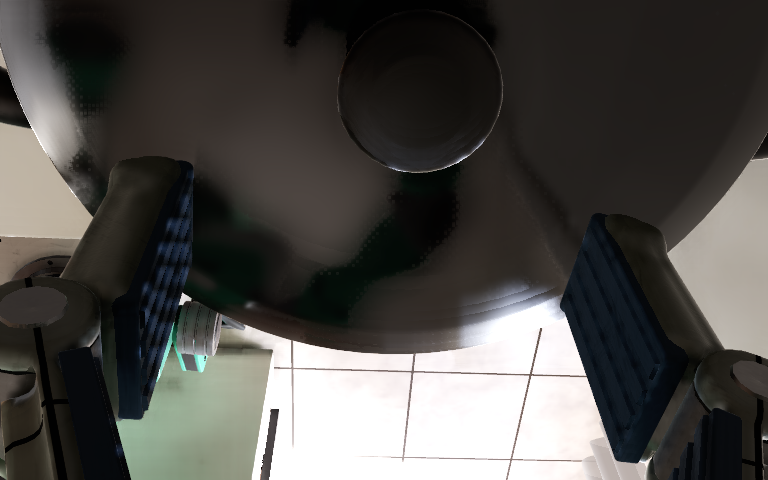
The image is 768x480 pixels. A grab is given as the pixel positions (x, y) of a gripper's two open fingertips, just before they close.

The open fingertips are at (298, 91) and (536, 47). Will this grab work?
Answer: Yes

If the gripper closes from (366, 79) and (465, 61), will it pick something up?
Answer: No

